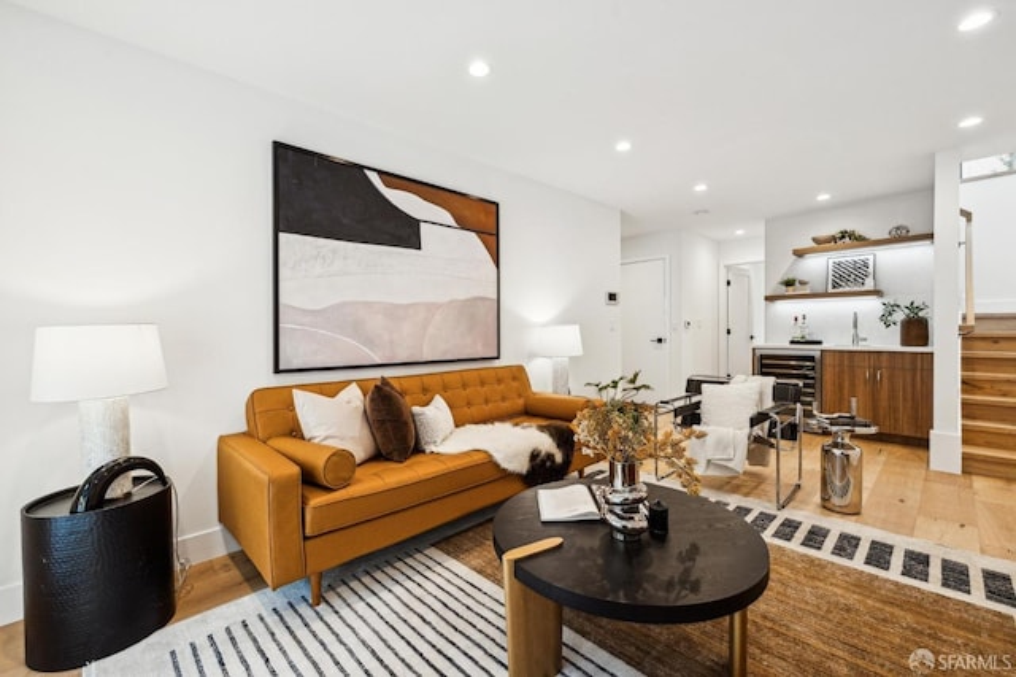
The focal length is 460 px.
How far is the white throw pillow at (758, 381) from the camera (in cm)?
345.1
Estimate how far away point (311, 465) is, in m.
2.018
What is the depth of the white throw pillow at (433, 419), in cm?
272.7
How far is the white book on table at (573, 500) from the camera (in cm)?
184.4
